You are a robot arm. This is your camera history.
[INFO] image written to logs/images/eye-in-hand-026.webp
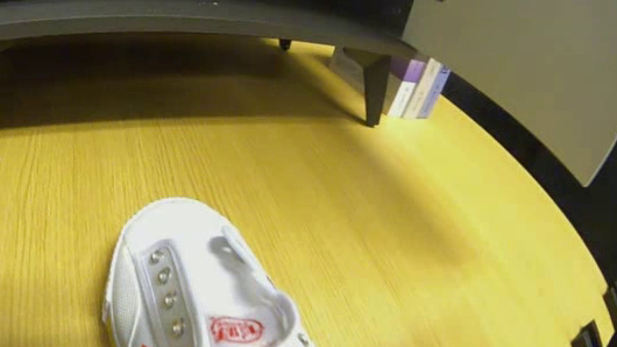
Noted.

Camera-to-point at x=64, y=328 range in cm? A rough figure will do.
The point at x=64, y=328 is at a depth of 15 centimetres.

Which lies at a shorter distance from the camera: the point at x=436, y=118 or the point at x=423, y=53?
Looking at the point at x=436, y=118 and the point at x=423, y=53, the camera sits closer to the point at x=423, y=53.

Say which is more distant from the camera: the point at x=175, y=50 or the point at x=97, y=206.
Of the point at x=175, y=50 and the point at x=97, y=206, the one farther from the camera is the point at x=175, y=50.

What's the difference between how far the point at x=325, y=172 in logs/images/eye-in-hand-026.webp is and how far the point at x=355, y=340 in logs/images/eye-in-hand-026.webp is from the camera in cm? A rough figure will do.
The depth offset of the point at x=325, y=172 in logs/images/eye-in-hand-026.webp relative to the point at x=355, y=340 in logs/images/eye-in-hand-026.webp is 15 centimetres.

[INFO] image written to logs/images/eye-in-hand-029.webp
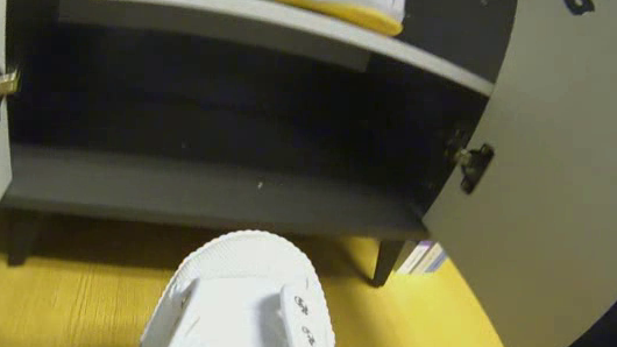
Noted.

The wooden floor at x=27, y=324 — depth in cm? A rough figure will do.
The wooden floor at x=27, y=324 has a depth from the camera of 24 centimetres.

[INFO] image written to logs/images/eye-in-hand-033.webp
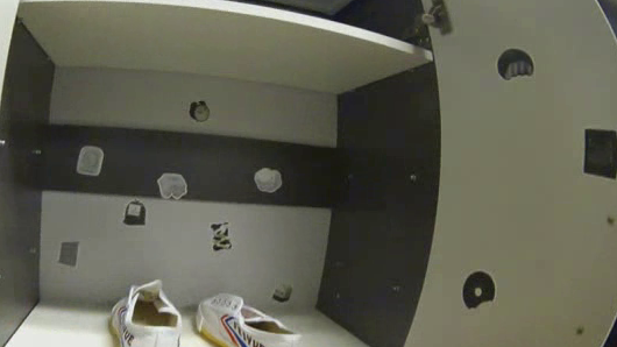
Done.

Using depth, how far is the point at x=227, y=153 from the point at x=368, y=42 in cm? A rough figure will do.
The estimated distance from the point at x=368, y=42 to the point at x=227, y=153 is 31 centimetres.

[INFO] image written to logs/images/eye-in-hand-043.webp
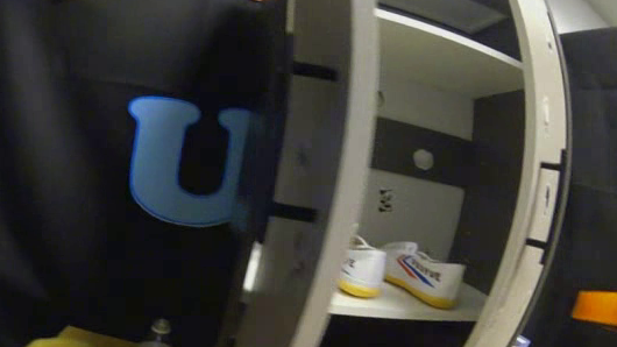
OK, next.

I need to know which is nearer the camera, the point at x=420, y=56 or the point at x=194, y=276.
Of the point at x=420, y=56 and the point at x=194, y=276, the shallower in depth is the point at x=420, y=56.

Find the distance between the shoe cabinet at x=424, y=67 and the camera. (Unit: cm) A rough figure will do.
In this image, the depth of the shoe cabinet at x=424, y=67 is roughly 70 centimetres.

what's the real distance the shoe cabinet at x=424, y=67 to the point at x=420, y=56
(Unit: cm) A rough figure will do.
Straight-line distance, the shoe cabinet at x=424, y=67 to the point at x=420, y=56: 6 centimetres.

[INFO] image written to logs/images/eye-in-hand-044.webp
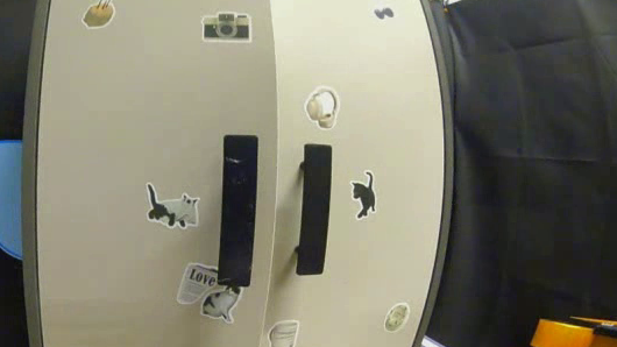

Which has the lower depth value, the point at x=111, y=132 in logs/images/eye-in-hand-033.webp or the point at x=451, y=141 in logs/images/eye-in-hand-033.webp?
Weighing the point at x=111, y=132 in logs/images/eye-in-hand-033.webp against the point at x=451, y=141 in logs/images/eye-in-hand-033.webp for camera distance, the nearer is the point at x=451, y=141 in logs/images/eye-in-hand-033.webp.

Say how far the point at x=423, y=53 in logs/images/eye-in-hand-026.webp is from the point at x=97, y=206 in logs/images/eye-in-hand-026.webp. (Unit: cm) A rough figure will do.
In the real scene, the point at x=423, y=53 in logs/images/eye-in-hand-026.webp and the point at x=97, y=206 in logs/images/eye-in-hand-026.webp are separated by 36 centimetres, point to point.

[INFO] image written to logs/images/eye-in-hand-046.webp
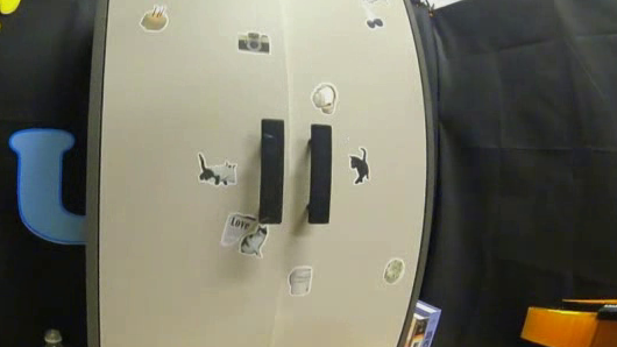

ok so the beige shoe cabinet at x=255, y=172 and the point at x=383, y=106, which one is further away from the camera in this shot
Seen from the camera, of the beige shoe cabinet at x=255, y=172 and the point at x=383, y=106 the further one is the point at x=383, y=106.

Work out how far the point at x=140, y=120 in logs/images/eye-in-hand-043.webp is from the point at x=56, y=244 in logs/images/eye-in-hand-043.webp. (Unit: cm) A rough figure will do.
From the point at x=140, y=120 in logs/images/eye-in-hand-043.webp to the point at x=56, y=244 in logs/images/eye-in-hand-043.webp it is 38 centimetres.

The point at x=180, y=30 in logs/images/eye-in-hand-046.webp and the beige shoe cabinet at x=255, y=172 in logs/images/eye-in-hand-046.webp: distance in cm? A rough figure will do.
The direct distance between the point at x=180, y=30 in logs/images/eye-in-hand-046.webp and the beige shoe cabinet at x=255, y=172 in logs/images/eye-in-hand-046.webp works out to 24 centimetres.

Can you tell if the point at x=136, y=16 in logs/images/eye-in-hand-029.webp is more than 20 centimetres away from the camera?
Yep.

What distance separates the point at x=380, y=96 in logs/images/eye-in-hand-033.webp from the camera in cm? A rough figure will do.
The point at x=380, y=96 in logs/images/eye-in-hand-033.webp is at a depth of 57 centimetres.

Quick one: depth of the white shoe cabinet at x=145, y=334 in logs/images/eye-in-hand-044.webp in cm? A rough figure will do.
From the lens, the white shoe cabinet at x=145, y=334 in logs/images/eye-in-hand-044.webp is about 32 centimetres away.

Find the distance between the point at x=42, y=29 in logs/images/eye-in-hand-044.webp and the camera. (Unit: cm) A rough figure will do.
The distance from the camera to the point at x=42, y=29 in logs/images/eye-in-hand-044.webp is 31 centimetres.

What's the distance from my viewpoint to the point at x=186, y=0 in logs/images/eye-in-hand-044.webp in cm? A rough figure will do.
By my estimate, the point at x=186, y=0 in logs/images/eye-in-hand-044.webp is 35 centimetres from the camera.

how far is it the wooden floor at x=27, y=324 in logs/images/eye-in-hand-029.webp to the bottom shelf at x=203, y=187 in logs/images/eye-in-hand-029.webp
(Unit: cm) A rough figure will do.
Taking depth into account, the wooden floor at x=27, y=324 in logs/images/eye-in-hand-029.webp and the bottom shelf at x=203, y=187 in logs/images/eye-in-hand-029.webp are 23 centimetres apart.

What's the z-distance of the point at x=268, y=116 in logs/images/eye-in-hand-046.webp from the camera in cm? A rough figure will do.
The point at x=268, y=116 in logs/images/eye-in-hand-046.webp has a depth from the camera of 50 centimetres.

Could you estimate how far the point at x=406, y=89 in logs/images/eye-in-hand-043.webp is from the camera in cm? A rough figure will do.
In camera coordinates, the point at x=406, y=89 in logs/images/eye-in-hand-043.webp has a depth of 80 centimetres.

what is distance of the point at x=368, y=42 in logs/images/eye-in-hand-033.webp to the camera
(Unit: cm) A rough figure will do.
By my estimate, the point at x=368, y=42 in logs/images/eye-in-hand-033.webp is 43 centimetres from the camera.

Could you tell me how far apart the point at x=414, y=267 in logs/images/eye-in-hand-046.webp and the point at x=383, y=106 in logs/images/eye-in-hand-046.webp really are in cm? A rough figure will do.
The direct distance between the point at x=414, y=267 in logs/images/eye-in-hand-046.webp and the point at x=383, y=106 in logs/images/eye-in-hand-046.webp works out to 29 centimetres.

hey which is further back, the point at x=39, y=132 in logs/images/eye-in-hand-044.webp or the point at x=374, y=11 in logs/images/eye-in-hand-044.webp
Of the point at x=39, y=132 in logs/images/eye-in-hand-044.webp and the point at x=374, y=11 in logs/images/eye-in-hand-044.webp, the more remote from the camera is the point at x=374, y=11 in logs/images/eye-in-hand-044.webp.

